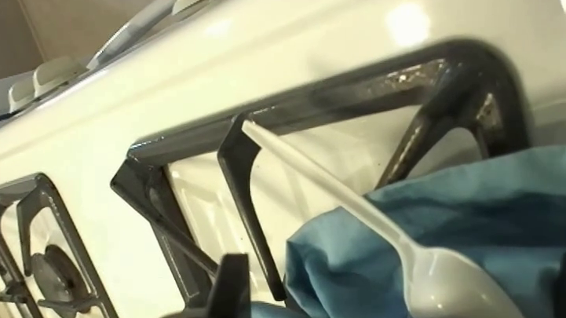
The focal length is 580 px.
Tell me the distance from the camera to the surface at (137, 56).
I'd estimate 34.0 cm.
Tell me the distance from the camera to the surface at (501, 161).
I'd estimate 17.5 cm.
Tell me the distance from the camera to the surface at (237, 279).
I'd estimate 13.7 cm.
